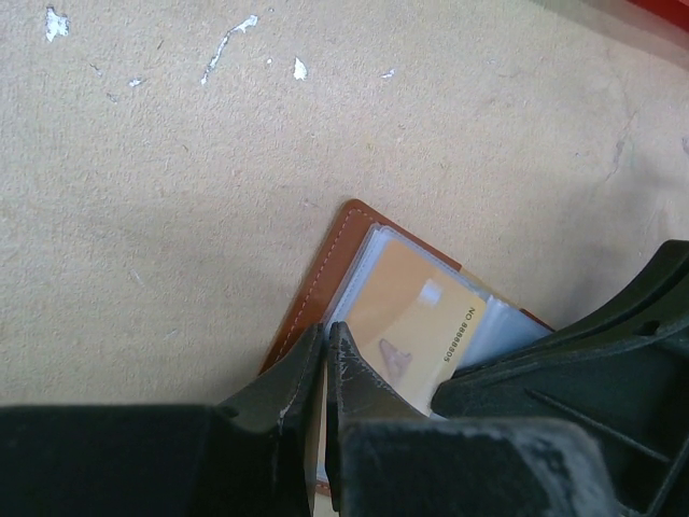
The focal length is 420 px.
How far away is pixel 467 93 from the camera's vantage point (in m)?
0.181

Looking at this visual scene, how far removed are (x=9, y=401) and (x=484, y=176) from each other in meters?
0.189

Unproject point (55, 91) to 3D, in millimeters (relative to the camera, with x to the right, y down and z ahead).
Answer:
(-82, -48, 115)

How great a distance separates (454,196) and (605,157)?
10.9 centimetres

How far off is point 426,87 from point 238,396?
14.3 centimetres

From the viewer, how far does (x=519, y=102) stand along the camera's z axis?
19.5cm

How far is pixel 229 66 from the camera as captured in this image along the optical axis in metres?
0.136

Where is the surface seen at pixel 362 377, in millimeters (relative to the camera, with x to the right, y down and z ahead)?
(3, 26, 93)

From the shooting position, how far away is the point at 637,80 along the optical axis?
0.236 metres

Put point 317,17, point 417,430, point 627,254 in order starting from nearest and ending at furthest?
point 417,430
point 317,17
point 627,254

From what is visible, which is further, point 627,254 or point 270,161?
point 627,254

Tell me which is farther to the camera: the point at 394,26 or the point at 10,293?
the point at 394,26

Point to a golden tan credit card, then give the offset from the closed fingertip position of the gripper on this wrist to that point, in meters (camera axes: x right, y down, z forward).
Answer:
(415, 323), offset (0.034, -0.001, 0.016)

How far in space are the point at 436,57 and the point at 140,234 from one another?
0.437 ft

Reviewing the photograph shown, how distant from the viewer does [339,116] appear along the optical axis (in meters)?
0.154

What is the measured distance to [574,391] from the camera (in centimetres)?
15.4

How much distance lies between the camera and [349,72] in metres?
0.155

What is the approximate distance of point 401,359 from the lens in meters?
0.163
